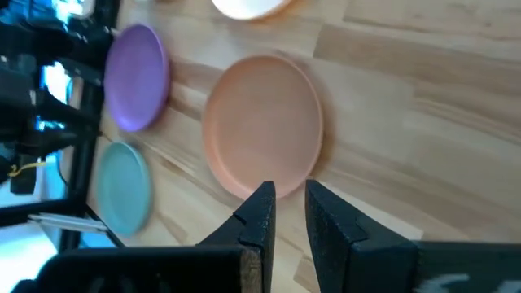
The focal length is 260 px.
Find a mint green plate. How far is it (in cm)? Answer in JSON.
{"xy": [124, 188], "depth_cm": 54.6}
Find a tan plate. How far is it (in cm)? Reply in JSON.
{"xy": [263, 125], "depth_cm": 35.3}
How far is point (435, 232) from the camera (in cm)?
24.7
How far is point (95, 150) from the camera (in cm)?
61.9
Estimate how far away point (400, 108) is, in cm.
26.2
